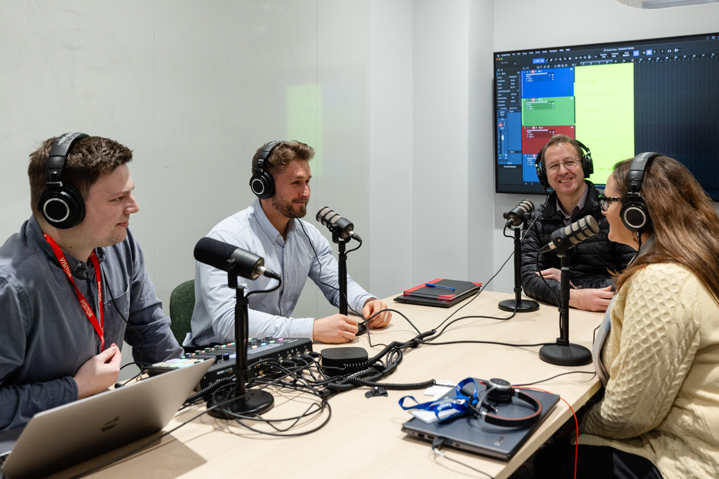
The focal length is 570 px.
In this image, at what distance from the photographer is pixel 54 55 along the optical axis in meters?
2.18

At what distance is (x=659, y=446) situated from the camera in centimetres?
139

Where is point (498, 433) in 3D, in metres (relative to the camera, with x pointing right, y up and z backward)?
(0.29, -0.40, -1.19)

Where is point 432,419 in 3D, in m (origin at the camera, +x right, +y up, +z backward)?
(0.16, -0.39, -1.24)

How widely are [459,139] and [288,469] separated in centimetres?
322

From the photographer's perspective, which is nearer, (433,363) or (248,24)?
(433,363)

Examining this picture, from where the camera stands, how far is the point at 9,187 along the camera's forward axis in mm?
2098

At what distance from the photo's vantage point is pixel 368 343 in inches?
75.0

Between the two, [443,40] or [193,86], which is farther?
[443,40]

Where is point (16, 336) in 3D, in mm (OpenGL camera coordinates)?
(-770, -218, -1284)

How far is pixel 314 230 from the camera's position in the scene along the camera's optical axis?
2490mm

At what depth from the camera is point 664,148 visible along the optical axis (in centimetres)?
351

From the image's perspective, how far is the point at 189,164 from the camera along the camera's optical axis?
2.73 m

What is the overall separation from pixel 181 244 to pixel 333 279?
0.81 metres

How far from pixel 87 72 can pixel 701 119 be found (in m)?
3.30

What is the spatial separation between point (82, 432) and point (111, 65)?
178 cm

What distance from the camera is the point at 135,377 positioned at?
1542 millimetres

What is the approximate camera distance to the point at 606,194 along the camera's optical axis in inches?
67.0

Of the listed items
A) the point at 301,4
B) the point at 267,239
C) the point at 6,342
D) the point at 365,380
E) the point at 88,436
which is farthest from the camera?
the point at 301,4

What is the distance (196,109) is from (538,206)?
180 cm

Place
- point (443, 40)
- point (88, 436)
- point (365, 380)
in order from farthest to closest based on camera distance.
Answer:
point (443, 40), point (365, 380), point (88, 436)

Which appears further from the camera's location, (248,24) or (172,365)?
(248,24)

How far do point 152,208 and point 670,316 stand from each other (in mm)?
2090
